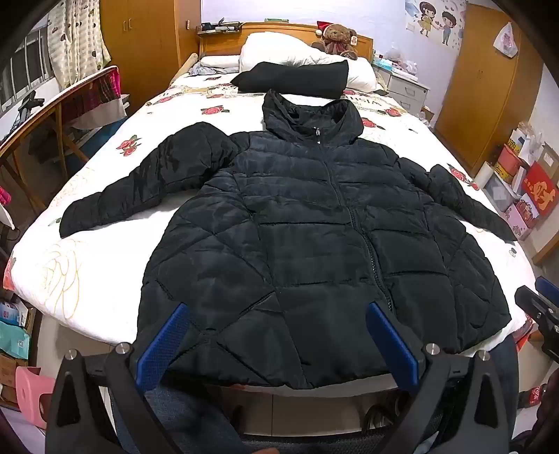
what's the real distance the black quilted hooded jacket near x=306, y=226 to the folded black garment near x=293, y=78
Answer:
About 90.0 centimetres
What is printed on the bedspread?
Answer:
It has red roses printed on a white background.
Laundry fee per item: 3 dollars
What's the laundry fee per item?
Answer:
The laundry fee is 3 dollars per item.
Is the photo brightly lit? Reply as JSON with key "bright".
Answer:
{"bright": true}
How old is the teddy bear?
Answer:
I can't tell the teddy bear's age from a photo.
